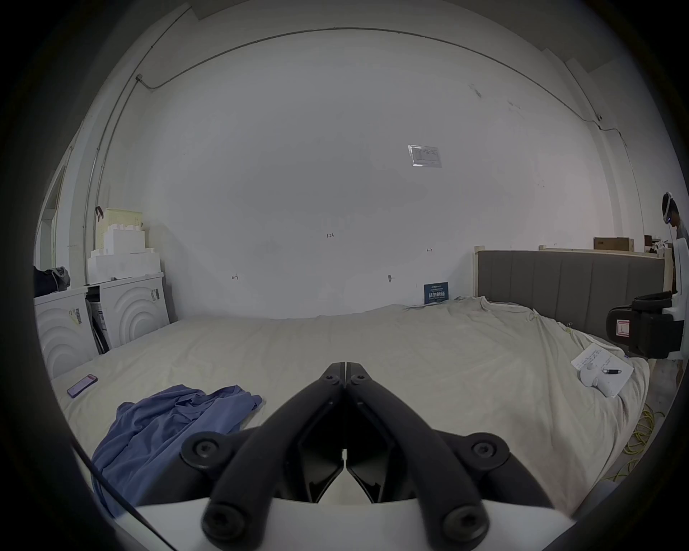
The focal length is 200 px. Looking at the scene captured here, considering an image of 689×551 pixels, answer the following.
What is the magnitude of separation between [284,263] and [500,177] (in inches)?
67.78

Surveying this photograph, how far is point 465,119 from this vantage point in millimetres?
1095

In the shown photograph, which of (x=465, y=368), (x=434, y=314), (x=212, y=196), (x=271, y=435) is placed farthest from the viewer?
(x=212, y=196)

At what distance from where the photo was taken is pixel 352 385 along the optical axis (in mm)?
84

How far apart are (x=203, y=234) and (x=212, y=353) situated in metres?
0.913

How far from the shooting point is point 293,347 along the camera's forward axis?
720 mm

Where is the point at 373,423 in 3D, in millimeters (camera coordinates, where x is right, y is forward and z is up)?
(11, 63, -55)

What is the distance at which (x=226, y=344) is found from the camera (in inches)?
28.96

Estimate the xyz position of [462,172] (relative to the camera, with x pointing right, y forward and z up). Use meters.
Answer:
(0.819, 1.150, 0.727)

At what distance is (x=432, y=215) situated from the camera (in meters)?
1.182

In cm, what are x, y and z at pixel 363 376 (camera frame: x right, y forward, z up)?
(0.9, 9.1, -4.9)

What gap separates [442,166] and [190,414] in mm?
1699

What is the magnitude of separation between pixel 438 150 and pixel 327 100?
854 millimetres

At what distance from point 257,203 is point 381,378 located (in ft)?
3.855

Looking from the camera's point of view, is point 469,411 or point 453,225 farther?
point 453,225

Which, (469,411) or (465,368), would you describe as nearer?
(469,411)

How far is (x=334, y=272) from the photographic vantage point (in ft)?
3.950

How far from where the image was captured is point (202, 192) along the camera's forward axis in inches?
44.37

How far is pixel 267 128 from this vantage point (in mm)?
1089

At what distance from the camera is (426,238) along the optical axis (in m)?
1.196

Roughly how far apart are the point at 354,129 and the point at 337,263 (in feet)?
2.944

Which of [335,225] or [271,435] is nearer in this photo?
[271,435]

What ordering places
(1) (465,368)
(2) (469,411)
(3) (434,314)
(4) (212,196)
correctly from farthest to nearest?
(4) (212,196) > (3) (434,314) > (1) (465,368) > (2) (469,411)
